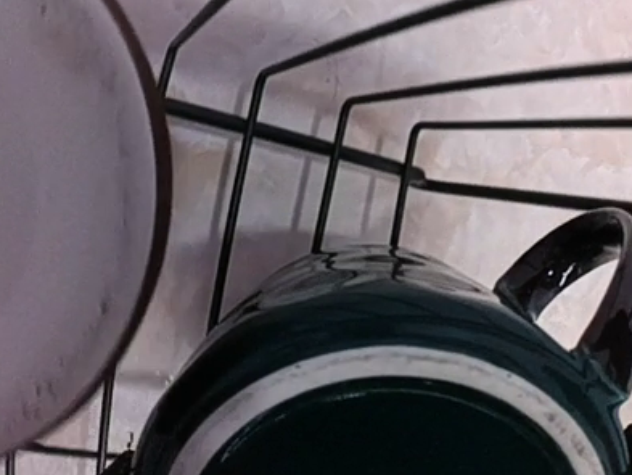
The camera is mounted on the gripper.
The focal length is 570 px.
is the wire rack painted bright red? no, it's black
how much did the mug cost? can't tell from the photo
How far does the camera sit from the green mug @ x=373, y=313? ~7.6 cm
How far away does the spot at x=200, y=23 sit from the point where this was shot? ~16.3 cm
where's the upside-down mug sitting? It's in the wire rack, next to a pale round dish.
